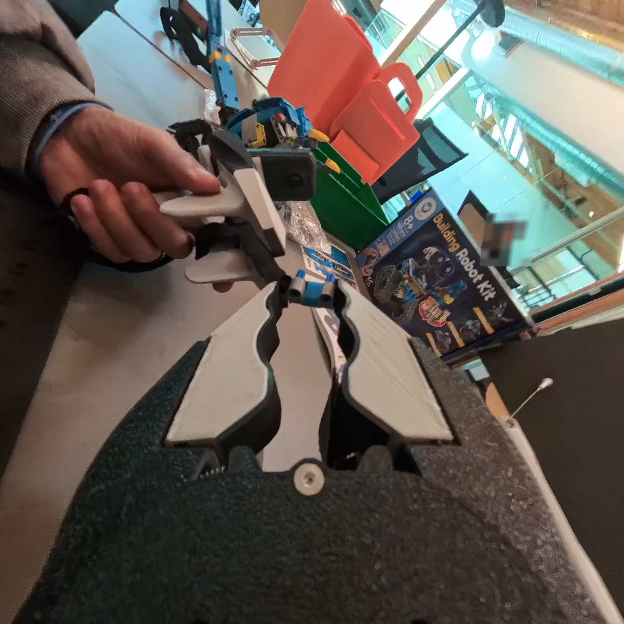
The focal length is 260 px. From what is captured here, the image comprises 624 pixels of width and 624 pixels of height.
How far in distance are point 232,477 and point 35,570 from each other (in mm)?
165

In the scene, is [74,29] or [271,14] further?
[271,14]

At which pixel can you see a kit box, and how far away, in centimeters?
(439, 287), 48.4 centimeters

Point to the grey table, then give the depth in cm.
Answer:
(118, 337), 20.1 cm

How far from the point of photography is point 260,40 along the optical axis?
108.6cm

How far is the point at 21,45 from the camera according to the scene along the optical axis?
0.165 m

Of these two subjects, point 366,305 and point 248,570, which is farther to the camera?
point 366,305

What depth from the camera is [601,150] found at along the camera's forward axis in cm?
301.8

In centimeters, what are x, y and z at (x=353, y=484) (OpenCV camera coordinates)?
(0.8, 3.3, 5.1)

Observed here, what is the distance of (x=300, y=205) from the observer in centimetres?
46.5

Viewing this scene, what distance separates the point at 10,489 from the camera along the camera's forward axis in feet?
0.432

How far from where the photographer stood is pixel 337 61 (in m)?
0.596

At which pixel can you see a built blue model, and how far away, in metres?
(270,121), 0.315 metres

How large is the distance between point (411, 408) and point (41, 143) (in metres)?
0.266

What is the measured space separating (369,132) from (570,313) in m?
2.098

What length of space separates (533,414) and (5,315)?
0.552 m

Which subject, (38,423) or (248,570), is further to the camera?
(38,423)

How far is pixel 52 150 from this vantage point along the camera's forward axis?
0.176 m

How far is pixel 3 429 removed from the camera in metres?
0.132

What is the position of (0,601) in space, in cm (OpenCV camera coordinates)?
(-13.7, 12.7, 11.5)
